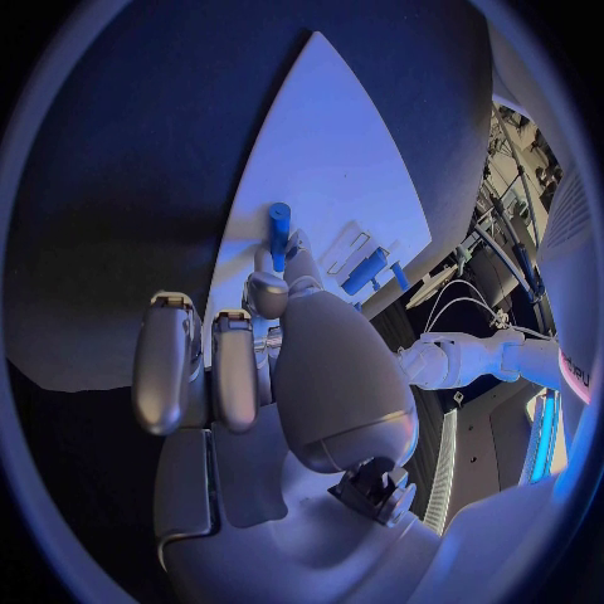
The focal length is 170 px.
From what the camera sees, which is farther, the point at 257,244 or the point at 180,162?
the point at 257,244

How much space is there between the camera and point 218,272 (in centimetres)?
13.0

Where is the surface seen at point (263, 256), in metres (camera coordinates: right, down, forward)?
(-0.026, -0.027, 0.124)

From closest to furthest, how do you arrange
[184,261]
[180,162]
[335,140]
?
[180,162] → [335,140] → [184,261]

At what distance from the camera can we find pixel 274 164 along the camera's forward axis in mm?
85

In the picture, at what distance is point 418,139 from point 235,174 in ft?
0.508

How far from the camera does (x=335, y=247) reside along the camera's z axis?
174 mm

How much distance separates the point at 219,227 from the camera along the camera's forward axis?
0.342 ft

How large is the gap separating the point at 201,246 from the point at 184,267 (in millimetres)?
23

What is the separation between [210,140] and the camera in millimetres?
63

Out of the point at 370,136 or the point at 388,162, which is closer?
the point at 370,136

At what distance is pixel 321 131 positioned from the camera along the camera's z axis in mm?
79

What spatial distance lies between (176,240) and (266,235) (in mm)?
66

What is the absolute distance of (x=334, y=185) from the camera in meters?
0.113

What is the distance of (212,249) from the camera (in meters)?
0.115

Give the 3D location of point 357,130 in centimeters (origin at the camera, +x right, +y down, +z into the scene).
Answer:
(3.9, -8.9, 8.4)

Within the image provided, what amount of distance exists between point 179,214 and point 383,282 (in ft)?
1.218

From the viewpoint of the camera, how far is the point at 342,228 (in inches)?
6.13

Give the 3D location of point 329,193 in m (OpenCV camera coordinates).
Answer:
(0.024, -0.066, 0.117)

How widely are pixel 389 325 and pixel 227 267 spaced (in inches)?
80.03

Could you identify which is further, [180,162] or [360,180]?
[360,180]

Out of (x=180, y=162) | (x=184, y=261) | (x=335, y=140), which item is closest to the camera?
(x=180, y=162)

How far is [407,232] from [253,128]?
0.800 ft
